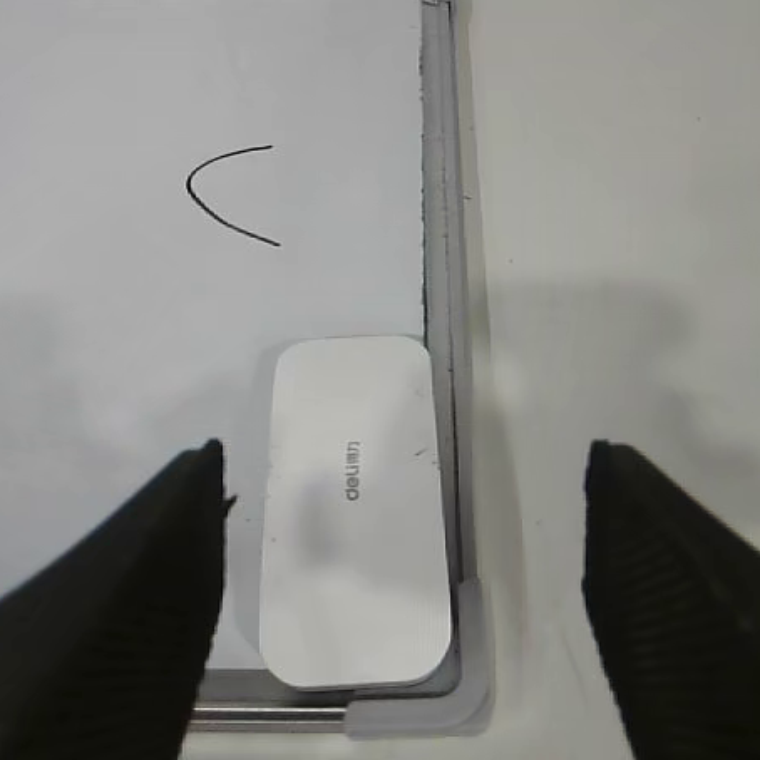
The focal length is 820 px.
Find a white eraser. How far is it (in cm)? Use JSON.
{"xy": [354, 513], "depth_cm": 27.9}
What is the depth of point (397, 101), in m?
0.46
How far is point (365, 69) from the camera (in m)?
0.47
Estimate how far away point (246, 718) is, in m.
0.27
